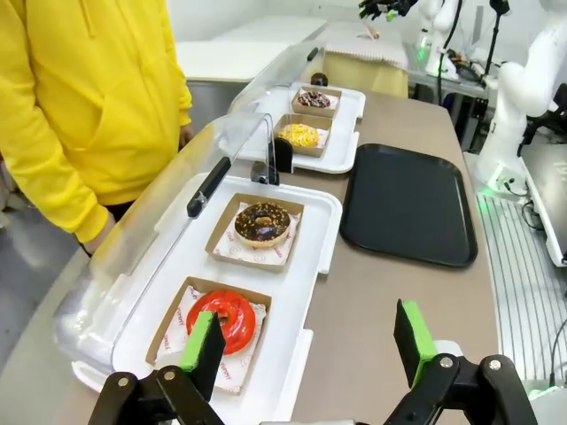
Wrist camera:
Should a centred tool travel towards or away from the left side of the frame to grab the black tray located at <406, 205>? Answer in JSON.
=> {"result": "away from"}
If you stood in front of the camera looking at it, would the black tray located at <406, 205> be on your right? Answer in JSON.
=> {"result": "no"}
